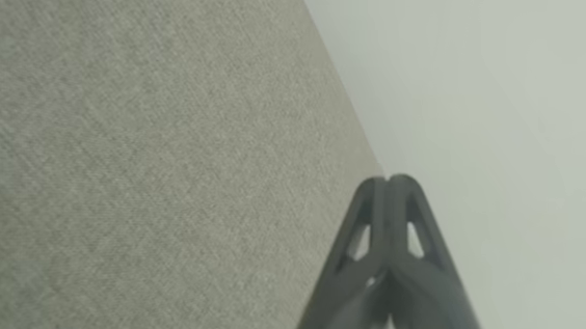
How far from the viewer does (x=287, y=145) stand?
30.5 centimetres

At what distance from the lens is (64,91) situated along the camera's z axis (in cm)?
18.6

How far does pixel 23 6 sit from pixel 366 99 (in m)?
0.487

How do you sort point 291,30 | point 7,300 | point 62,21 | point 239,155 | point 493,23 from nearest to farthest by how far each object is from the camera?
point 7,300, point 62,21, point 239,155, point 291,30, point 493,23

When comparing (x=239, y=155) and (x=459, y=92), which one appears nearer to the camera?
(x=239, y=155)

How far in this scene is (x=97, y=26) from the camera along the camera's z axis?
203mm

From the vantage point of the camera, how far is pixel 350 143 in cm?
40.3

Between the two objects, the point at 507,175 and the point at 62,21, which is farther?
the point at 507,175

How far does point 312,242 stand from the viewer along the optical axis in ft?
0.996

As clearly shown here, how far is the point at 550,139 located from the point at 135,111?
0.536 m

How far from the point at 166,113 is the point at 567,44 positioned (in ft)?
1.552

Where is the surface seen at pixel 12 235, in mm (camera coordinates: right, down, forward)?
(-77, 20, 163)

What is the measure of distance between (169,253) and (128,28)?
0.292 ft

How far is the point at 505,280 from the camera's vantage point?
753 mm

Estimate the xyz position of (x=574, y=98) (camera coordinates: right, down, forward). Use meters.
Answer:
(0.330, -0.080, 0.551)

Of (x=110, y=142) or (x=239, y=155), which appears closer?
(x=110, y=142)

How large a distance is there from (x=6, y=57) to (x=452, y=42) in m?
0.480

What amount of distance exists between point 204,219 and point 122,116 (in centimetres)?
5.4

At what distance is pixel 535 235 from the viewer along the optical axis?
2.250ft

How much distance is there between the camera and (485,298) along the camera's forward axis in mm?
783

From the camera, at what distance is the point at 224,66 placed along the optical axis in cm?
26.9

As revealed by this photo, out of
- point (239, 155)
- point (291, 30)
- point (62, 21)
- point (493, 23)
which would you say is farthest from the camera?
point (493, 23)

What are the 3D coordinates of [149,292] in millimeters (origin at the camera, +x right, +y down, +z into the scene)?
(-50, 45, 199)
